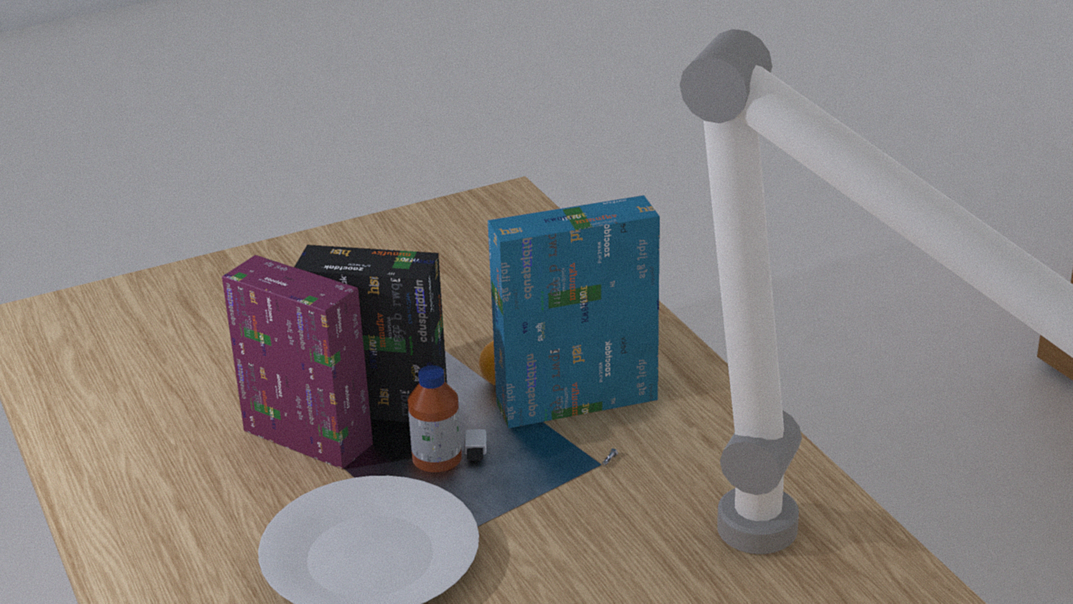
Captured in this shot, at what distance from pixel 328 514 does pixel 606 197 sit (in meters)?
2.163

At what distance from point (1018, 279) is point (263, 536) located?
2.890 ft

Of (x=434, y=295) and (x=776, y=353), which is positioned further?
(x=434, y=295)

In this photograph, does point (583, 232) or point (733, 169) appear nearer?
point (733, 169)

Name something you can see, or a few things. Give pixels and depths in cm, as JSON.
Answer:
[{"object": "plug", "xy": [475, 444], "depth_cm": 207.2}, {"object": "plate", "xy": [369, 543], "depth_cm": 193.1}]

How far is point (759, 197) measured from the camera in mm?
1717

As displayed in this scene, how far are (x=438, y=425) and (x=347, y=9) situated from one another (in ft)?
10.809

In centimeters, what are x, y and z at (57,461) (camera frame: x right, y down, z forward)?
(-58.6, 19.6, 209.0)

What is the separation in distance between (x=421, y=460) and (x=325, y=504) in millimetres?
135

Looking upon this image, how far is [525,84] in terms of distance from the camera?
15.109ft

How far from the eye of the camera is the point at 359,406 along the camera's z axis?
2.053 metres

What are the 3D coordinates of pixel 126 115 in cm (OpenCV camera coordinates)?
(-108.2, -49.3, 450.8)

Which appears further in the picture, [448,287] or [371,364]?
[448,287]

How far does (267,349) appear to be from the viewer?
2031 mm

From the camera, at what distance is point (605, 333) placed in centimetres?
208.9

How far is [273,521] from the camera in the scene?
1.940 m

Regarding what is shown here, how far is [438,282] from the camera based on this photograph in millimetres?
2088

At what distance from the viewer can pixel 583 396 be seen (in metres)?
2.128
